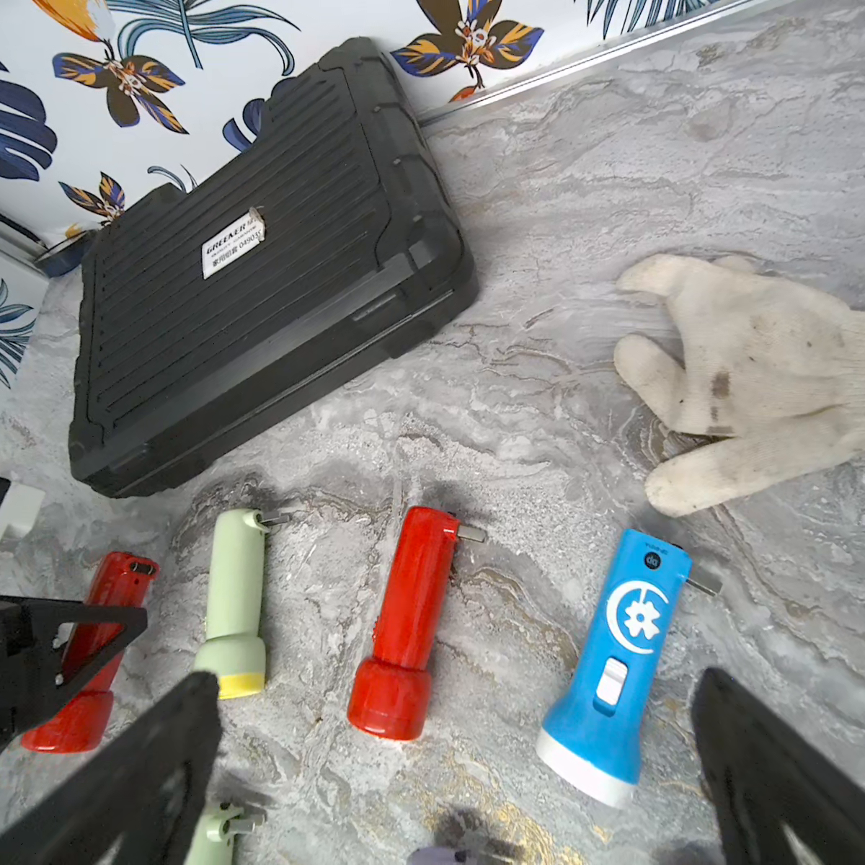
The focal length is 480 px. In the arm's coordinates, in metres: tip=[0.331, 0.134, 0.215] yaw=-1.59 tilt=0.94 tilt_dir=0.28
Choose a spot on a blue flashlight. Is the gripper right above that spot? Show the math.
Blue flashlight: pixel (590, 734)
Going straight down, the gripper lands at: (589, 673)
Error right in the picture ≈ -0.002 m
Error up in the picture ≈ -0.024 m
Picture right, in the arm's axes = (cos(yaw), sin(yaw)) = (cos(-1.59), sin(-1.59)) = (-0.019, -1.000)
Picture up, in the arm's axes = (-sin(yaw), cos(yaw)) = (1.000, -0.019)
Move = error right * picture right + error up * picture up = -0.002 * (-0.019, -1.000) + (-0.024) * (1.000, -0.019) = (-0.024, 0.002) m
New position = tip + move = (0.331, 0.134) + (-0.024, 0.002) = (0.307, 0.136) m
Length of the move = sqrt((-0.024)^2 + 0.002^2) = 0.024 m
Lined up (within 0.02 m)? 0.024 >= 0.02, so no
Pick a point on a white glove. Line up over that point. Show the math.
White glove: pixel (815, 380)
Going straight down, the gripper lands at: (589, 673)
Error right in the picture ≈ 0.132 m
Error up in the picture ≈ 0.137 m
Picture right, in the arm's axes = (cos(yaw), sin(yaw)) = (cos(-1.59), sin(-1.59)) = (-0.019, -1.000)
Picture up, in the arm's axes = (-sin(yaw), cos(yaw)) = (1.000, -0.019)
Move = error right * picture right + error up * picture up = 0.132 * (-0.019, -1.000) + 0.137 * (1.000, -0.019) = (0.134, -0.135) m
New position = tip + move = (0.331, 0.134) + (0.134, -0.135) = (0.465, -0.001) m
Length of the move = sqrt(0.134^2 + (-0.135)^2) = 0.190 m
Lined up to begin with (within 0.02 m)? 0.190 >= 0.02, so no
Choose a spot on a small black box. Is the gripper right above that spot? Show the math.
Small black box: pixel (262, 283)
Going straight down, the gripper lands at: (589, 673)
Error right in the picture ≈ -0.219 m
Error up in the picture ≈ 0.254 m
Picture right, in the arm's axes = (cos(yaw), sin(yaw)) = (cos(-1.59), sin(-1.59)) = (-0.019, -1.000)
Picture up, in the arm's axes = (-sin(yaw), cos(yaw)) = (1.000, -0.019)
Move = error right * picture right + error up * picture up = -0.219 * (-0.019, -1.000) + 0.254 * (1.000, -0.019) = (0.258, 0.214) m
New position = tip + move = (0.331, 0.134) + (0.258, 0.214) = (0.589, 0.348) m
Length of the move = sqrt(0.258^2 + 0.214^2) = 0.335 m
Lined up (within 0.02 m)? 0.335 >= 0.02, so no
